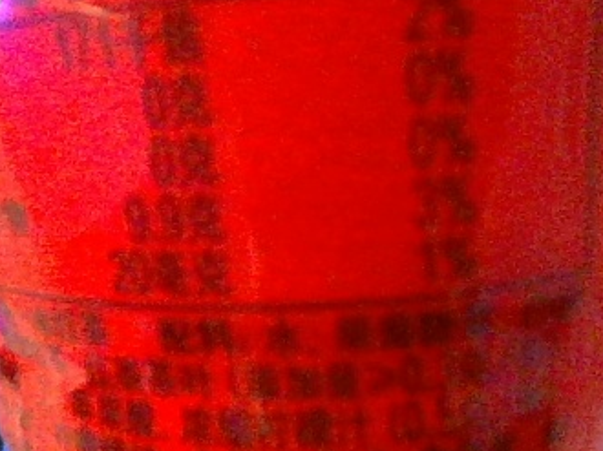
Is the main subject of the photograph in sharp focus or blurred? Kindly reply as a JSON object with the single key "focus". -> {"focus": "blurred"}
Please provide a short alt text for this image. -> A close-up of a red product label with dark printed figures and text.
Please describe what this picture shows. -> The picture shows a close view of a red, apparently curved label with rows of dark printed figures and percentages above a line, and several lines of what appears to be Chinese text below it.
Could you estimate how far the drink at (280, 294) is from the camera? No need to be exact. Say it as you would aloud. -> fifty millimetres
